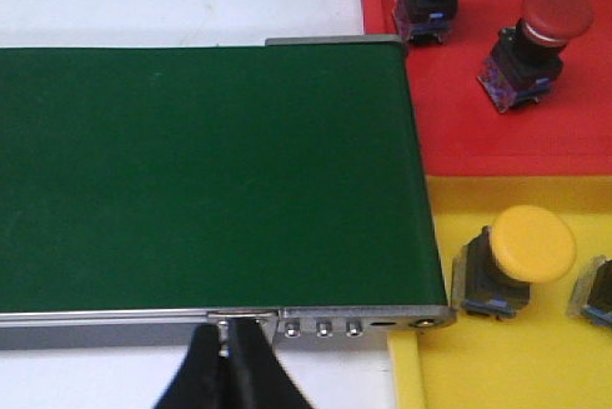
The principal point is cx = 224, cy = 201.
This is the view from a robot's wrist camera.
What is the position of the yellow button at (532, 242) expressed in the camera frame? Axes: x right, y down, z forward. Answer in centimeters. (14.0, 1.8, 28.1)
